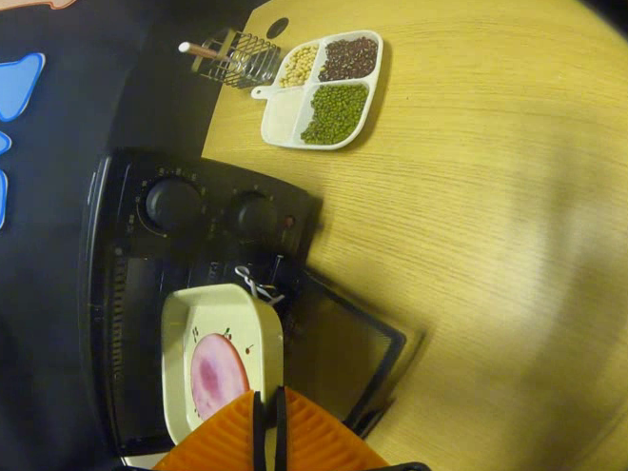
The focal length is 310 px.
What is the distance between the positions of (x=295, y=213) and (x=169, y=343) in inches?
6.56

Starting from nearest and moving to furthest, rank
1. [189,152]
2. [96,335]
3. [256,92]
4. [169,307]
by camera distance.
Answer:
[96,335] → [169,307] → [256,92] → [189,152]

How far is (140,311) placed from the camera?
19.7 cm

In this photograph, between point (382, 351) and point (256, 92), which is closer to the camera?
point (382, 351)

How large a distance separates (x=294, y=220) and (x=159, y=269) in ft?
0.406

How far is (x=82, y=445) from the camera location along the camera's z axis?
380 millimetres

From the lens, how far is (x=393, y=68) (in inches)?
9.22

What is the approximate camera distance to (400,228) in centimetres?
22.7

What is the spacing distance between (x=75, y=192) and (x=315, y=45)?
42.0 centimetres

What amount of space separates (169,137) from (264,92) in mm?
210

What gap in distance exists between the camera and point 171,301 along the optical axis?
0.214m

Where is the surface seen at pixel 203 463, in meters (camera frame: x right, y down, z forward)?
(-0.031, 0.080, 0.064)

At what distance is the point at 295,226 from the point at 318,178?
0.206 ft

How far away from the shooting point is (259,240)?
0.242 m

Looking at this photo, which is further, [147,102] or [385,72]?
[147,102]

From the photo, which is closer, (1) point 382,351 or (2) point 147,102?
(1) point 382,351

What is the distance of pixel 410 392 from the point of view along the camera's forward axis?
0.198 metres

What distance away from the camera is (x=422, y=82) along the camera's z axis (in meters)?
0.214

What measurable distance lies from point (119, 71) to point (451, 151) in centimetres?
49.7

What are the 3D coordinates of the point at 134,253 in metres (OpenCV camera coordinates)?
(-0.119, 0.011, 0.178)

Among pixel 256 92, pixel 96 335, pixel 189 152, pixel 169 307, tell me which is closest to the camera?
pixel 96 335

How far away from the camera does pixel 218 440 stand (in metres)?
0.080

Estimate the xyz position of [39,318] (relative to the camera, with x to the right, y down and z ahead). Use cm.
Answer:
(-47.3, 15.2, 34.9)
